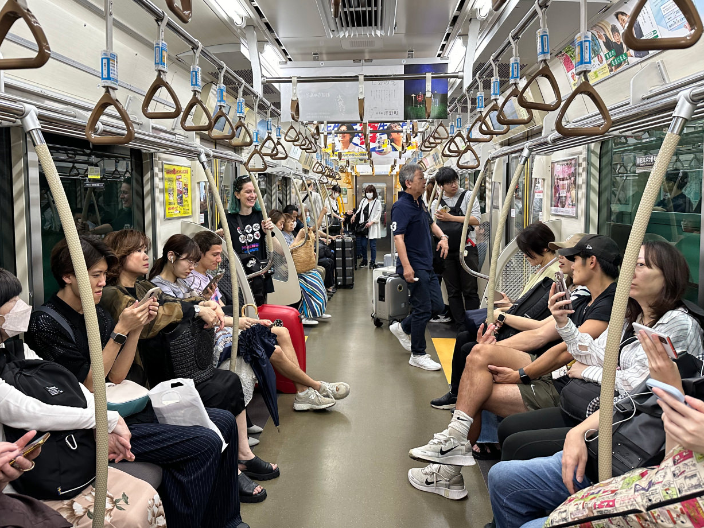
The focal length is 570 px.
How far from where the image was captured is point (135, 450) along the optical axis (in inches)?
88.8

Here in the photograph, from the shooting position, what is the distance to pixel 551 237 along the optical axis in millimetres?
3739

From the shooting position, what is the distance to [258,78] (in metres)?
5.43

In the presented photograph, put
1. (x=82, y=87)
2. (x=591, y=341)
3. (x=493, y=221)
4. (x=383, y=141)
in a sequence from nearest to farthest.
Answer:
(x=591, y=341), (x=82, y=87), (x=493, y=221), (x=383, y=141)

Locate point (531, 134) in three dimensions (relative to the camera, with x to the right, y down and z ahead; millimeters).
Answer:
(1751, -1264, 5639)

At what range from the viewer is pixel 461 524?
106 inches

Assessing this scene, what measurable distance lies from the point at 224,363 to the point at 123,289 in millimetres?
943

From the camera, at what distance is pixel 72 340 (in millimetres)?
2278

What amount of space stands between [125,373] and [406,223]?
319 centimetres

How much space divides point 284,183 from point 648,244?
9.25 meters

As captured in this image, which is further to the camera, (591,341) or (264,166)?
(264,166)

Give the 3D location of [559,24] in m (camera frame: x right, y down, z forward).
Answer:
(1.46, -1.68, 4.07)

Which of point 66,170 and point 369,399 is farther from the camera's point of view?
point 369,399

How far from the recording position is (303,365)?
4673mm

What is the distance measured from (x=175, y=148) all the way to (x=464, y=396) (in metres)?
2.23

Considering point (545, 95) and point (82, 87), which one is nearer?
point (82, 87)

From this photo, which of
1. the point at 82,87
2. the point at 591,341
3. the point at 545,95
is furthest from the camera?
the point at 545,95

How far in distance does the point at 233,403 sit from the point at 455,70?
477cm

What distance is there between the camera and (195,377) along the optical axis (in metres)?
2.93

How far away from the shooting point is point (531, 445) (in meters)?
2.31

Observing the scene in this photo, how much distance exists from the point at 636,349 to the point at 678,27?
173cm

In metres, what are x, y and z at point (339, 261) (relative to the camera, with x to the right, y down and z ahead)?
(-0.22, -0.05, 10.01)

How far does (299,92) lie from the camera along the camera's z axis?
5731 millimetres
